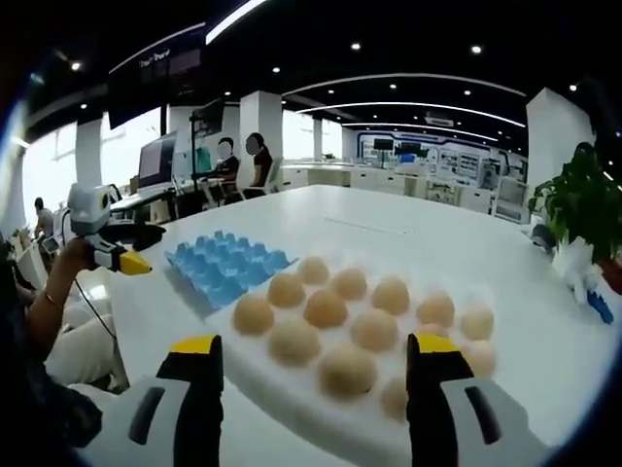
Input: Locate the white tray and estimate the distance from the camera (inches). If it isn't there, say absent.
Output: (292, 384), 5 in
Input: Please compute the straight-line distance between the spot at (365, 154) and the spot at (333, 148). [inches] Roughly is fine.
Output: 43 in
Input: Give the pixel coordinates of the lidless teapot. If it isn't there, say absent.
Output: absent
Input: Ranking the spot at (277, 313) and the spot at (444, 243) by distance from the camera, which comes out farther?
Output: the spot at (444, 243)
